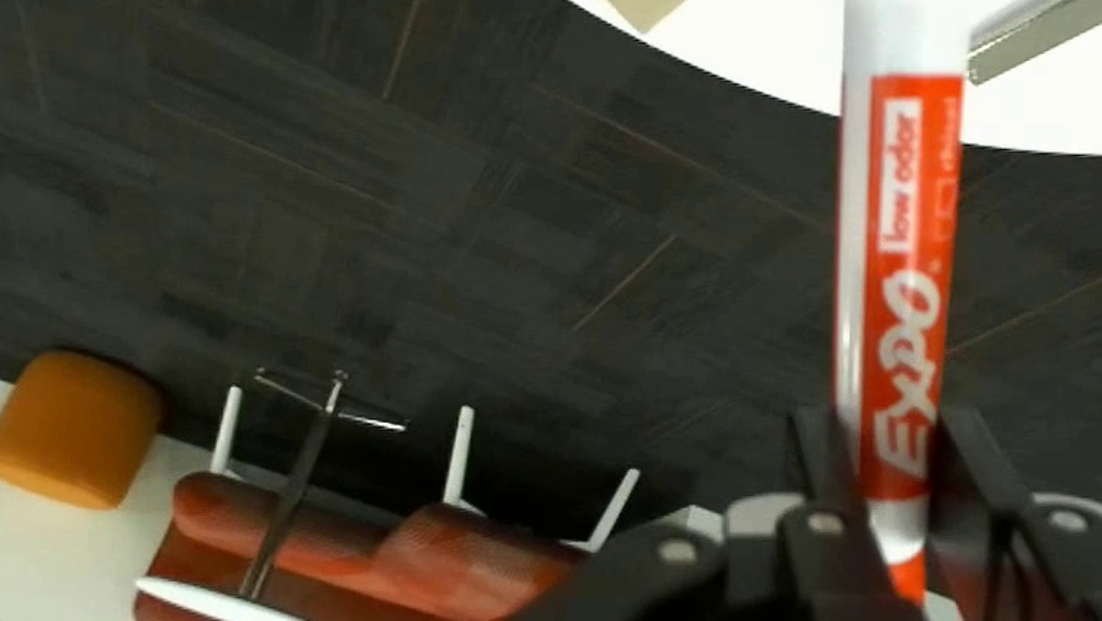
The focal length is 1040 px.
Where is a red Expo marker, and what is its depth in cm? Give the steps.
Location: (911, 206)
Edges: (835, 272), (951, 277)
Size in pixels = sqrt((951 - 835)**2 + (277 - 272)**2) = 116 px
Physical size ~ 1.7 cm
Distance from the camera = focal length * physical size / size in pixels = 1040 * 1.7 / 116 = 15.2 cm
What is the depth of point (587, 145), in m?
2.114
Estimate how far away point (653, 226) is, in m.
2.375
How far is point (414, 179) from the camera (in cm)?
244.1
